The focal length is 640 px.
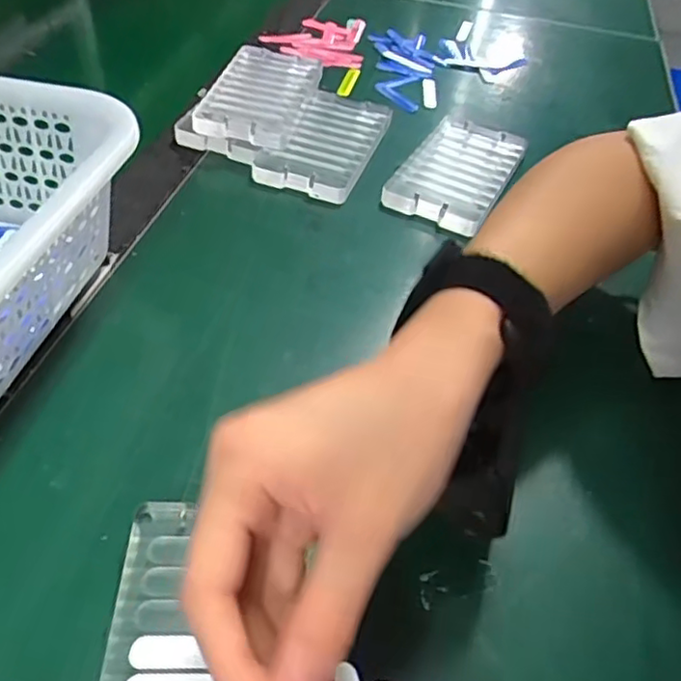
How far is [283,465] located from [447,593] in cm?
12.4

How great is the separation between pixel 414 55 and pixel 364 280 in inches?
11.33

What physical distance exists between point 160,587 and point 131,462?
6.5 cm

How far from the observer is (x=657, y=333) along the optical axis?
304mm

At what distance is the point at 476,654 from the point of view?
0.241 meters

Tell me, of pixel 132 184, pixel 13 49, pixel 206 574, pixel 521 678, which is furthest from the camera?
pixel 13 49

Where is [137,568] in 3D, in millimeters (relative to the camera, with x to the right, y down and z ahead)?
(-75, 84, 238)

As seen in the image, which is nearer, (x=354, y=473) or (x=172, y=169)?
(x=354, y=473)

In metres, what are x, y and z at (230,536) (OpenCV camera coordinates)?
(-0.028, 0.050, 0.165)

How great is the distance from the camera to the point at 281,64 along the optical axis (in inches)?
19.13

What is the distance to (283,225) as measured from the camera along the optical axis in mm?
402

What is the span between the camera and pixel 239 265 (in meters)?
0.378

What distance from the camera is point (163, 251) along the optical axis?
1.237 ft

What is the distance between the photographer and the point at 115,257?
366 mm

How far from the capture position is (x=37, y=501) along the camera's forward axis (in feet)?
0.864

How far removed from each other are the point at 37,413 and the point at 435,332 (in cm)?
19.4

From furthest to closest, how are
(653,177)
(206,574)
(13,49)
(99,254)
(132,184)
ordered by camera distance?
(13,49) > (132,184) > (99,254) > (653,177) > (206,574)

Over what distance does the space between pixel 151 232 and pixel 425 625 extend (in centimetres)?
26.7

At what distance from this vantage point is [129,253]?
1.219ft

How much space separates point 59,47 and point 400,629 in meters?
1.916

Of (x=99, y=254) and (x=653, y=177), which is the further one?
(x=99, y=254)

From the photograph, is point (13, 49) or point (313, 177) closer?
point (313, 177)

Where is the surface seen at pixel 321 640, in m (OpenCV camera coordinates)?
(-0.005, 0.074, 0.160)
